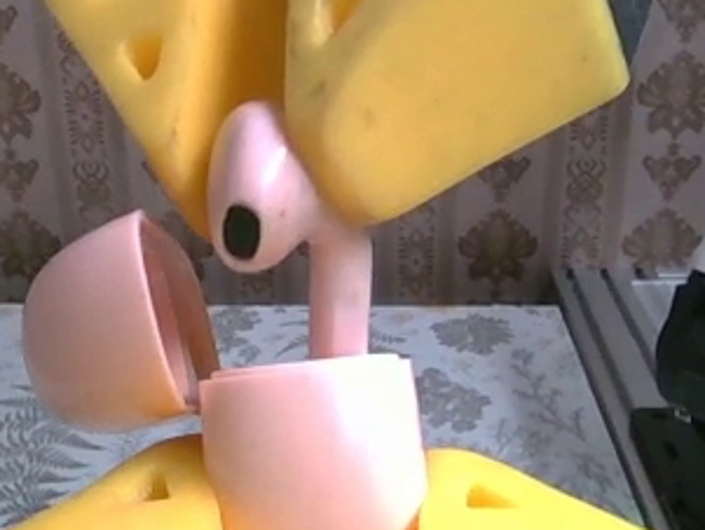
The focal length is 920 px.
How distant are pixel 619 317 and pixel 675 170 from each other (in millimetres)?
137

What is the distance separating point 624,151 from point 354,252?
28.11 inches

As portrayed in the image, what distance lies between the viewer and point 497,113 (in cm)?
8.7

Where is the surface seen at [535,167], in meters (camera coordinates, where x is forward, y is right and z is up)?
(0.767, 0.152, 0.082)

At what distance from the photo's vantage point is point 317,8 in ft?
0.265

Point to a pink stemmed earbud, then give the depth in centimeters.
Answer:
(265, 198), 8.0 centimeters

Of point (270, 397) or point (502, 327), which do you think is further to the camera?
point (502, 327)

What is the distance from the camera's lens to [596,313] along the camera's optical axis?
0.742 meters

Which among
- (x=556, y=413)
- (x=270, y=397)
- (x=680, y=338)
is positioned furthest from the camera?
(x=556, y=413)

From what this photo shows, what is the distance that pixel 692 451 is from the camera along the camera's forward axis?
517mm

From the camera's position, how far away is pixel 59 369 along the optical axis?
0.279ft

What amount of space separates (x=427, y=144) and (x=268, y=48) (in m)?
0.026

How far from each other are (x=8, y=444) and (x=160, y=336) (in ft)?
1.856

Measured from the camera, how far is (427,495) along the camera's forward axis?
8.1 centimetres

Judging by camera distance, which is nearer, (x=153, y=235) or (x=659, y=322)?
(x=153, y=235)

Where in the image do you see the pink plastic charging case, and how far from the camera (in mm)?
[303, 503], 77 mm

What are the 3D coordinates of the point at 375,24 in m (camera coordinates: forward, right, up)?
(0.077, 0.002, 0.021)

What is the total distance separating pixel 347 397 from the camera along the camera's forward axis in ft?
0.255

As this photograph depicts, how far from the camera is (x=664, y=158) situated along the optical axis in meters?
0.761
